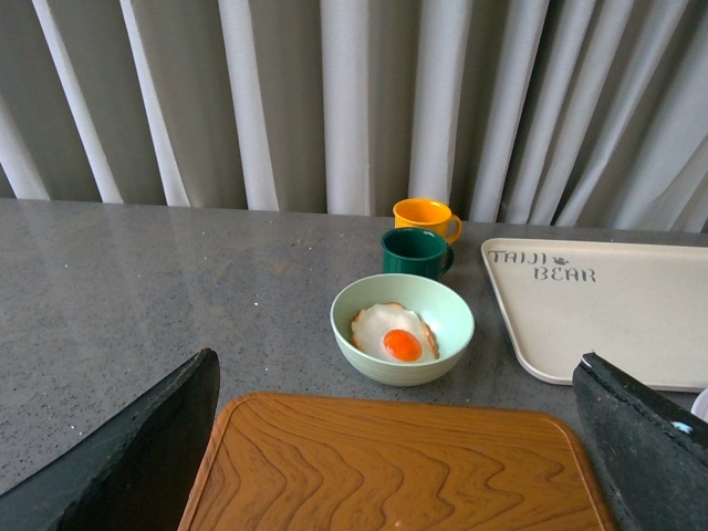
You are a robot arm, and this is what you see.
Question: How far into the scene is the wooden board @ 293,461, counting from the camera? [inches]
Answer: 12.7

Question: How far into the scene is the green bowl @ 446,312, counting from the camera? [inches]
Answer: 17.0

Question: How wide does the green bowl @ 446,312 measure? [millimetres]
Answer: 122

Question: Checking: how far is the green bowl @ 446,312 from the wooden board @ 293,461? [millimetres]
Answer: 199

